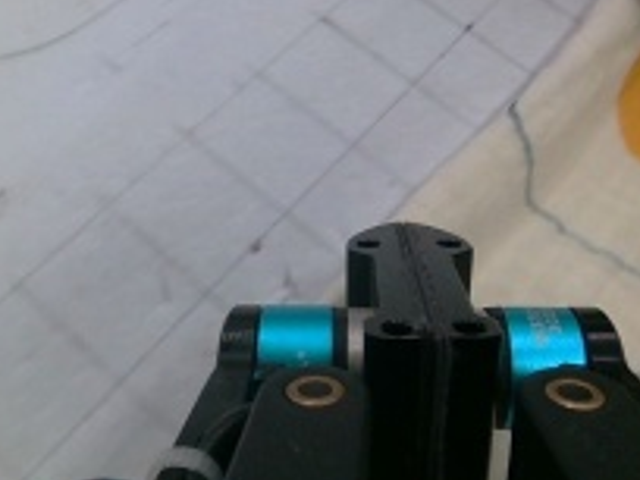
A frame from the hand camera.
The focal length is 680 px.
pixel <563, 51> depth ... 6 inches
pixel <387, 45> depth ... 6 inches
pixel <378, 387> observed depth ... 3 inches
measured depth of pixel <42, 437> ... 4 inches
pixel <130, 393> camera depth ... 4 inches
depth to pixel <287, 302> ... 5 inches
